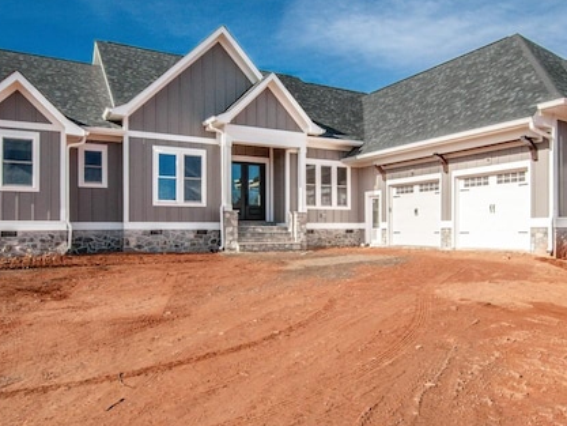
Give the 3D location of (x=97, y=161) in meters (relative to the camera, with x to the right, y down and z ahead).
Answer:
(-5.48, -1.51, 14.27)

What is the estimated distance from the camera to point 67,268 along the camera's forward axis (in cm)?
1056

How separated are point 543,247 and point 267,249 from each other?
7.66 m

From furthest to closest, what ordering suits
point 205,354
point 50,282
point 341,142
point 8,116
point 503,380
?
1. point 341,142
2. point 8,116
3. point 50,282
4. point 205,354
5. point 503,380

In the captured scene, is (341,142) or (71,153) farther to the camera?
(341,142)

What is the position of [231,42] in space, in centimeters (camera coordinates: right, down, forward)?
(-166, -552, 1566)

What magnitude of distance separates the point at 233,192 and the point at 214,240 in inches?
93.4

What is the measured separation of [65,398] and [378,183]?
1485 centimetres

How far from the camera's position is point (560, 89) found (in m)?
12.2

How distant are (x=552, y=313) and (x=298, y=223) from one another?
9.75 meters

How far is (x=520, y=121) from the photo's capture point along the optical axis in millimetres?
11856

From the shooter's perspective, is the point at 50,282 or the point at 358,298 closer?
the point at 358,298

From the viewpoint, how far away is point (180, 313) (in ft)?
21.5

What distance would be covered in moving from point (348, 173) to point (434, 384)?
578 inches

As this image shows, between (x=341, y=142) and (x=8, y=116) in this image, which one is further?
(x=341, y=142)

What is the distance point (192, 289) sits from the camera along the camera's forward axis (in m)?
8.21

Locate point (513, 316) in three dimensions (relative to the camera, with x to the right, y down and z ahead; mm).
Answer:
(2888, 1299, 5753)

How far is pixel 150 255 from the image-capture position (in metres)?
13.2

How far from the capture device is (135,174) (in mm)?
14042

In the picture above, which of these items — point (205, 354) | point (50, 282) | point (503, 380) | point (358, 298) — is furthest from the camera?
point (50, 282)

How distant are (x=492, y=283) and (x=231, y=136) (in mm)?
9331

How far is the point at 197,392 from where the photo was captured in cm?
384

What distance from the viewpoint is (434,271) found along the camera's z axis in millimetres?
9453
